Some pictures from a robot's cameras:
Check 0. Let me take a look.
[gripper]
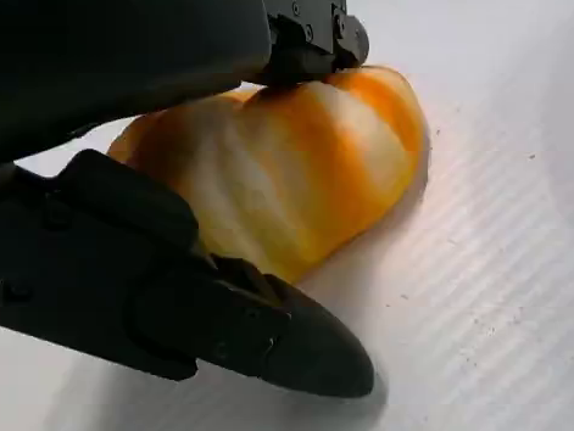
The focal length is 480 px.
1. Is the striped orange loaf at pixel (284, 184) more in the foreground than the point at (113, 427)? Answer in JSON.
{"answer": true}
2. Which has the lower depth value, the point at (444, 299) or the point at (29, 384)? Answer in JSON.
{"answer": "point at (444, 299)"}
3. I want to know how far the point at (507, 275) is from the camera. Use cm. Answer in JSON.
{"answer_cm": 12.1}
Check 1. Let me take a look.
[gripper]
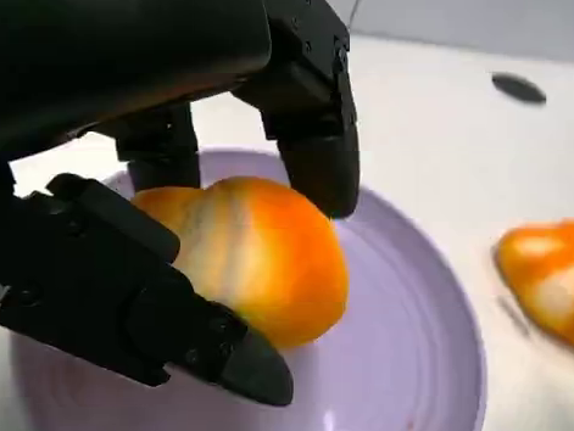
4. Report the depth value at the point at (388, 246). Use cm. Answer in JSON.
{"answer_cm": 25.5}
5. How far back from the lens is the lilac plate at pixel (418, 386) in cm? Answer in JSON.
{"answer_cm": 21.3}
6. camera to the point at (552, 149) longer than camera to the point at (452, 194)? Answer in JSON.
{"answer": true}
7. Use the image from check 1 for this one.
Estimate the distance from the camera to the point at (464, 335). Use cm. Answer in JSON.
{"answer_cm": 22.2}
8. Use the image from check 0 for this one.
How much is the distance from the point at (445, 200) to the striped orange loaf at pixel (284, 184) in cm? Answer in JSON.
{"answer_cm": 5.0}
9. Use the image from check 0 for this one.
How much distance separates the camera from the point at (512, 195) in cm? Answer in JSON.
{"answer_cm": 13.2}
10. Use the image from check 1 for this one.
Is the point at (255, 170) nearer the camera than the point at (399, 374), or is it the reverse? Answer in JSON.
{"answer": "point at (399, 374)"}
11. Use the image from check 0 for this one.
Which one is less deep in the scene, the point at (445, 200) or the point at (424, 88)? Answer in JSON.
{"answer": "point at (445, 200)"}
